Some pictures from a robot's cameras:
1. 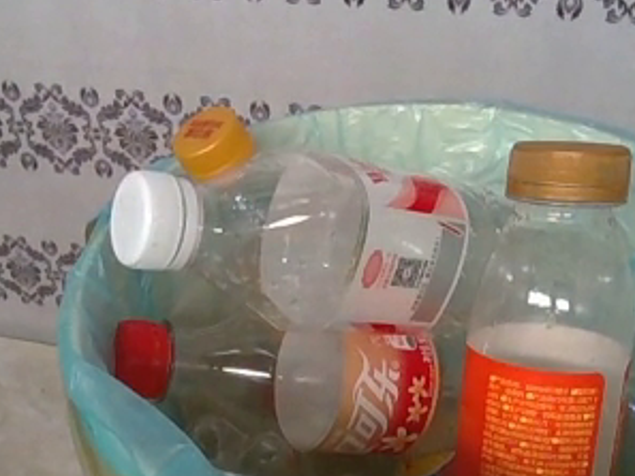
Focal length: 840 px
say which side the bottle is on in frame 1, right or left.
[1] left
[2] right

2

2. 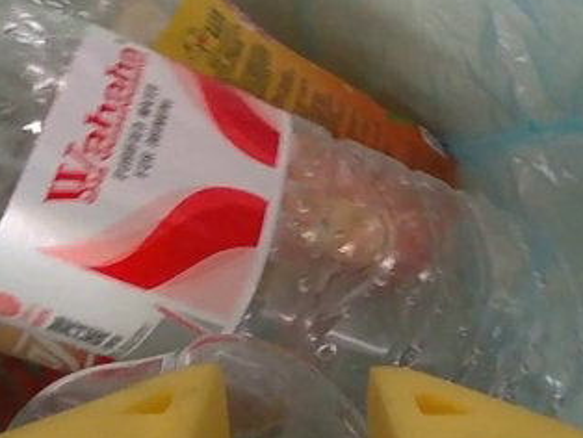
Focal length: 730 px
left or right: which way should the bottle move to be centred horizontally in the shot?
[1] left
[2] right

2

